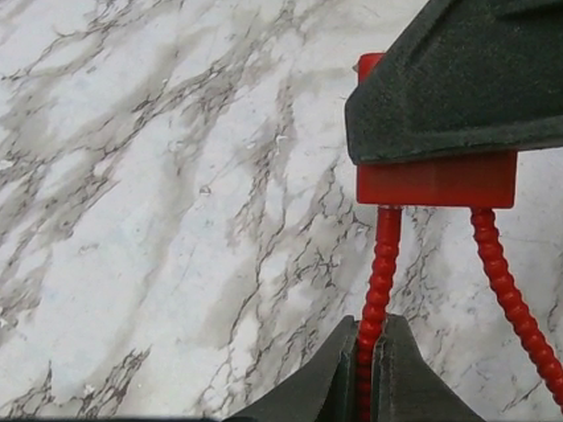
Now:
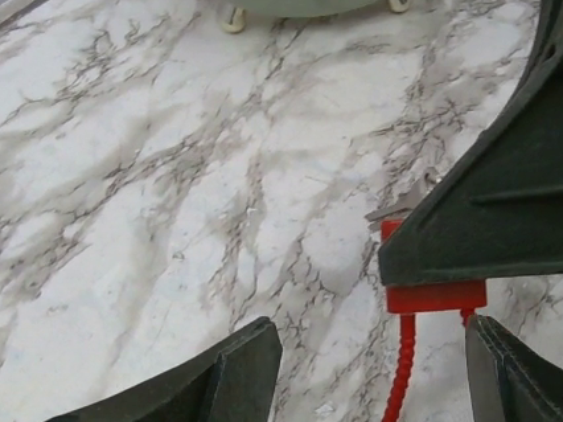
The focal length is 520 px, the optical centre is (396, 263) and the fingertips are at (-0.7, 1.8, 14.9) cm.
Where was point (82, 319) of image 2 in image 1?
[112, 258]
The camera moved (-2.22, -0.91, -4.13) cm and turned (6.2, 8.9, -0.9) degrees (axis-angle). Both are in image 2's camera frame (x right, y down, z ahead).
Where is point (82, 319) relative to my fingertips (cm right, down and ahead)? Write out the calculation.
In image 1: (112, 258)
Lens distortion: small
Corrected for the turn = (112, 258) rotated by (-6.2, -8.9, 0.9) degrees = (-6, 311)
Shift in x = -6 - 82 = -88 px
Pixels from centre = -6 - 396 = -402 px
Depth = (focal length * move right - pixels from centre * move ahead) / shift = (520 * (-2.22) - (-402) * (-4.13)) / (-88) = (-1154.4 - 1660.26) / (-88) = -2814.66 / (-88) = 32.0 cm
Right of the camera ≈ -19.6 cm
Down from the camera ≈ 3.5 cm
Offset = (right, down, depth) - fingertips = (-19.6, 3.5, 32.0) - (-0.7, 1.8, 14.9) = (-18.9, 1.7, 17.1) cm
If I closed now, would that point be between the fingertips? no
